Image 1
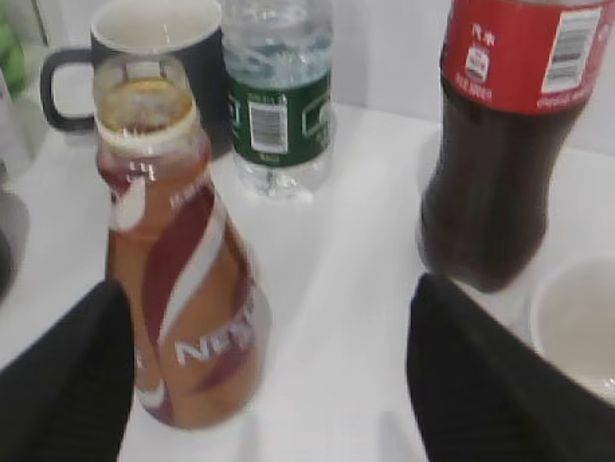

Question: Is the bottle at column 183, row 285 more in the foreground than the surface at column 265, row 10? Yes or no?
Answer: yes

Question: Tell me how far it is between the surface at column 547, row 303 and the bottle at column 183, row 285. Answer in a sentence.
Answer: The actual distance between the surface at column 547, row 303 and the bottle at column 183, row 285 is close to 0.116 m.

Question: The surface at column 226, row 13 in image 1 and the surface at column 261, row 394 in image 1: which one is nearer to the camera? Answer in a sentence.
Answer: Depth-wise, of the surface at column 226, row 13 in image 1 and the surface at column 261, row 394 in image 1, the nearer is the surface at column 261, row 394 in image 1.

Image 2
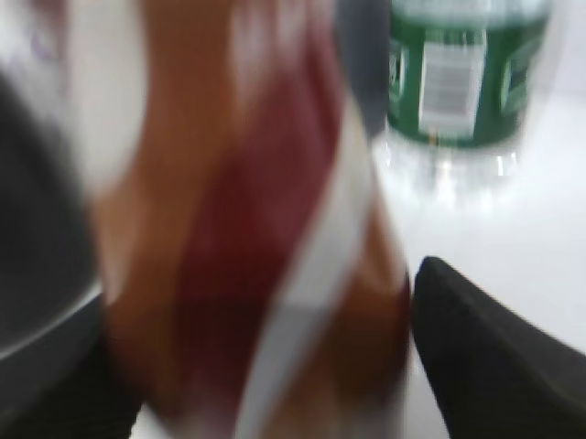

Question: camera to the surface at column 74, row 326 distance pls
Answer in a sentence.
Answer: The distance between the lens and the surface at column 74, row 326 is 0.086 m.

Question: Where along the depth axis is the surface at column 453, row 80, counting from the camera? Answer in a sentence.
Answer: The camera depth at the surface at column 453, row 80 is 0.163 m.

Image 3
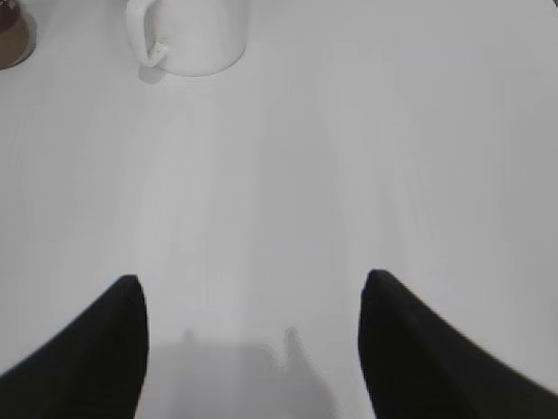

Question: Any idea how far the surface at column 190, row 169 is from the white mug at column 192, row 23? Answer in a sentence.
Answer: The distance of the surface at column 190, row 169 from the white mug at column 192, row 23 is about 0.106 m.

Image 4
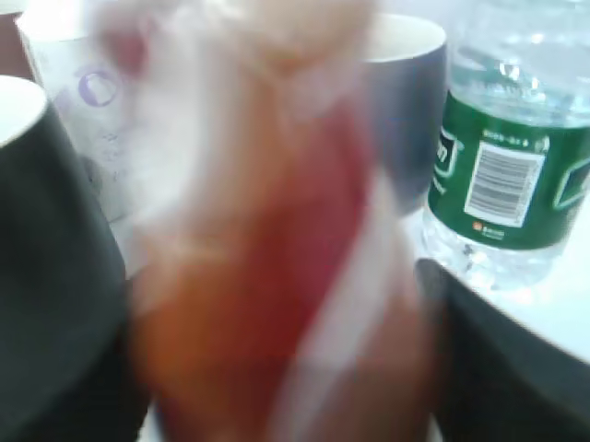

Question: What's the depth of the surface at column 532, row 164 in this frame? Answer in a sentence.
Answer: The surface at column 532, row 164 lies at roughly 0.150 m from the camera.

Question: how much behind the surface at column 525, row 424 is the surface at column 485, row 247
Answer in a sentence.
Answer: The front-to-back separation from the surface at column 525, row 424 back to the surface at column 485, row 247 is 0.112 m.

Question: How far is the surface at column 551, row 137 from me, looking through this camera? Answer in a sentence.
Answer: Relative to the camera, the surface at column 551, row 137 sits at a depth of 0.144 m.

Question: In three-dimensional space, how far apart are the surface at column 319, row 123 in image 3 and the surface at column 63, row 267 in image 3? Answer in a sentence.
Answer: The distance from the surface at column 319, row 123 in image 3 to the surface at column 63, row 267 in image 3 is 0.200 m.

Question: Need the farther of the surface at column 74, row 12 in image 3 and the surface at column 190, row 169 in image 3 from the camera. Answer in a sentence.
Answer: Comparing how far the surface at column 74, row 12 in image 3 and the surface at column 190, row 169 in image 3 are from the camera, the farther is the surface at column 74, row 12 in image 3.

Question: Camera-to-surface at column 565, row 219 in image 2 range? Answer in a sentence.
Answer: The surface at column 565, row 219 in image 2 appears at a camera distance of 0.169 m.

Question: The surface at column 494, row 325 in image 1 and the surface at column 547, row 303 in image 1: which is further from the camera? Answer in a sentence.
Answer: In terms of distance to the camera, between the surface at column 494, row 325 in image 1 and the surface at column 547, row 303 in image 1 the larger belongs to the surface at column 547, row 303 in image 1.

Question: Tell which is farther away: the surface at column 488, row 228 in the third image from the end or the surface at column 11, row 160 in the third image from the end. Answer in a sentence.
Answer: Given the surface at column 488, row 228 in the third image from the end and the surface at column 11, row 160 in the third image from the end, the farther one from the lens is the surface at column 488, row 228 in the third image from the end.

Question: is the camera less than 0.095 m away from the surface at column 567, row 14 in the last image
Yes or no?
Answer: no

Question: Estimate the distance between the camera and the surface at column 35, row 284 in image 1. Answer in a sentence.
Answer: The camera is separated from the surface at column 35, row 284 in image 1 by 0.324 m.

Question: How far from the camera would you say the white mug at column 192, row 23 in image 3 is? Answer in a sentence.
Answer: The camera depth at the white mug at column 192, row 23 in image 3 is 0.359 m.

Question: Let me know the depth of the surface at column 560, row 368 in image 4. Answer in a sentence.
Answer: The surface at column 560, row 368 in image 4 has a depth from the camera of 0.073 m.

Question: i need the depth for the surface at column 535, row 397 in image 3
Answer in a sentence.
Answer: The camera sees the surface at column 535, row 397 in image 3 at a depth of 0.073 m.

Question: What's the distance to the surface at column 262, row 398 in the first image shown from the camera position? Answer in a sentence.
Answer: The range from the camera to the surface at column 262, row 398 in the first image shown is 0.271 m.

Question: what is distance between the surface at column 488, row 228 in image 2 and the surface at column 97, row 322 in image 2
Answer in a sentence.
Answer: The straight-line distance between the surface at column 488, row 228 in image 2 and the surface at column 97, row 322 in image 2 is 0.139 m.

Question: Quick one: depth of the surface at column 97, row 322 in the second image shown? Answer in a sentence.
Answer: From where the picture was taken, the surface at column 97, row 322 in the second image shown is about 0.088 m away.

